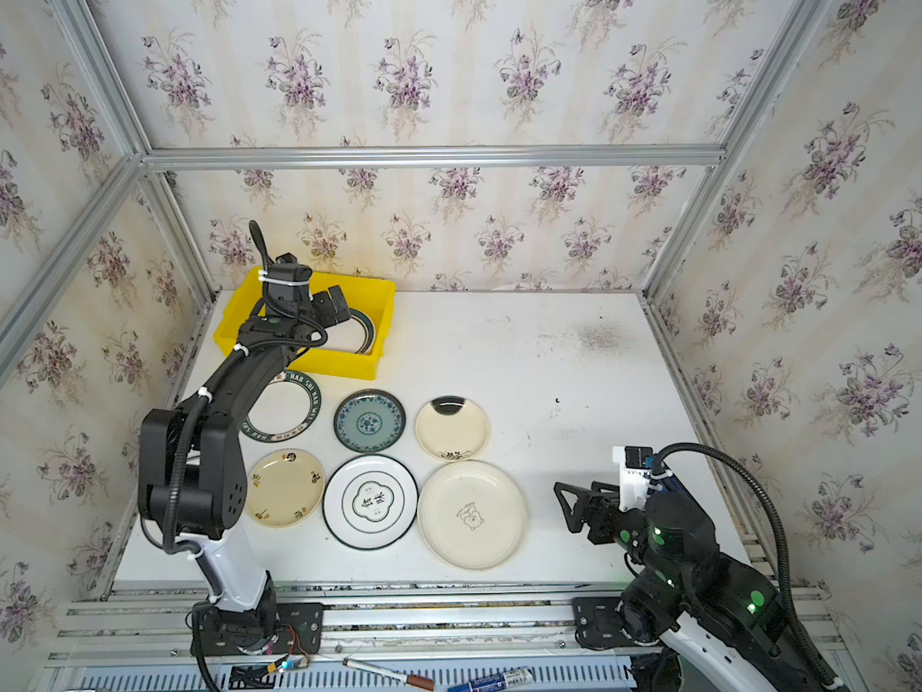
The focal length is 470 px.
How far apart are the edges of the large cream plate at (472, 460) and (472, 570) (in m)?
0.19
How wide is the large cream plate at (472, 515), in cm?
20.2
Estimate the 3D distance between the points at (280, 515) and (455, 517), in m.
0.32
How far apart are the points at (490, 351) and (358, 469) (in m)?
0.42
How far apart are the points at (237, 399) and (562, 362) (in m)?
0.79
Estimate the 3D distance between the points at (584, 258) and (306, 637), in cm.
103.9
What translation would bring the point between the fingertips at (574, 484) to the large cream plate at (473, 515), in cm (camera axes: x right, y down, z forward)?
-15.2, 8.8, 10.2
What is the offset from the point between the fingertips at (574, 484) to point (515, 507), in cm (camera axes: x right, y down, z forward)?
-7.4, 7.5, 10.5
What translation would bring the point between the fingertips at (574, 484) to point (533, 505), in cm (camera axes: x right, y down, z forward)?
-3.6, 7.7, 12.4
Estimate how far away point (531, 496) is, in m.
0.88
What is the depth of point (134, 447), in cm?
95.3
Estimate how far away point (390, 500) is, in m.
0.88
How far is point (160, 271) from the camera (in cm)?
106.3
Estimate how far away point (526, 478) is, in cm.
92.2
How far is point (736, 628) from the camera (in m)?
0.51
